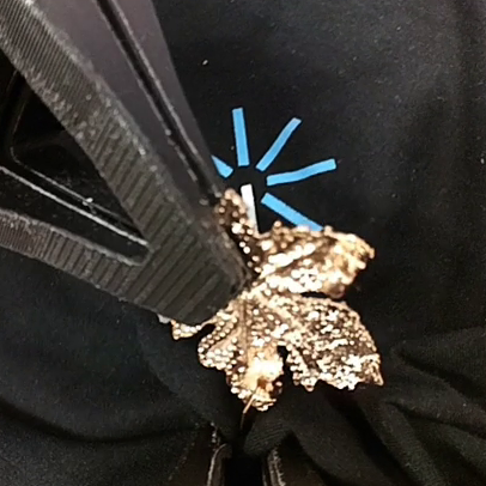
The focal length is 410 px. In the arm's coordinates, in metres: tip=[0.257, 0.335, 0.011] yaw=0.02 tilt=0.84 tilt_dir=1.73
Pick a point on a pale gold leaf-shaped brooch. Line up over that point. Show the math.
Pale gold leaf-shaped brooch: pixel (297, 308)
Where the gripper would land: (243, 418)
Gap right in the picture ≈ 0.015 m
Gap up in the picture ≈ 0.023 m
Picture right, in the arm's axes = (cos(yaw), sin(yaw)) = (cos(0.02), sin(0.02)) = (1.000, 0.020)
Picture up, in the arm's axes = (-sin(yaw), cos(yaw)) = (-0.020, 1.000)
Move = gap right × picture right + gap up × picture up = 0.015 × (1.000, 0.020) + 0.023 × (-0.020, 1.000) = (0.015, 0.023) m
Goal = tip + move = (0.257, 0.335) + (0.015, 0.023) = (0.272, 0.358) m
Length of the move = √(0.015² + 0.023²) = 0.027 m
Lined up already (within 0.02 m)? 0.027 ≥ 0.02, so no
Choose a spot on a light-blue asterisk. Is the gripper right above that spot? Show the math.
Light-blue asterisk: pixel (261, 163)
Where the gripper would land: (243, 418)
Gap right in the picture ≈ 0.007 m
Gap up in the picture ≈ 0.072 m
Picture right, in the arm's axes = (cos(yaw), sin(yaw)) = (cos(0.02), sin(0.02)) = (1.000, 0.020)
Picture up, in the arm's axes = (-sin(yaw), cos(yaw)) = (-0.020, 1.000)
Move = gap right × picture right + gap up × picture up = 0.007 × (1.000, 0.020) + 0.072 × (-0.020, 1.000) = (0.006, 0.072) m
Goal = tip + move = (0.257, 0.335) + (0.006, 0.072) = (0.263, 0.407) m
Length of the move = √(0.006² + 0.072²) = 0.072 m
Lined up (within 0.02 m)? 0.072 ≥ 0.02, so no
